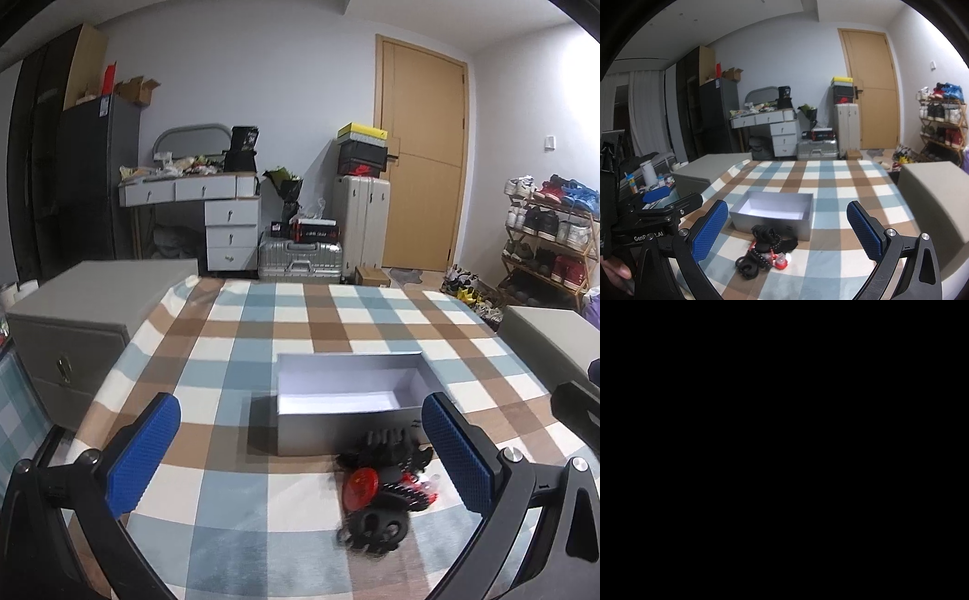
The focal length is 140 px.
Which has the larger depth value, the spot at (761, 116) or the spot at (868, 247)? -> the spot at (761, 116)
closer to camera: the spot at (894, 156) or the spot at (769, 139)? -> the spot at (894, 156)
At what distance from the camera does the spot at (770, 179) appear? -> 0.58 m
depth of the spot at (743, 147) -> 2.25 m
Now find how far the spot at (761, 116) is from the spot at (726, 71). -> 1.23 m
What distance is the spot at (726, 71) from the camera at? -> 1.99 m
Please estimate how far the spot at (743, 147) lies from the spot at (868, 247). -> 2.33 m
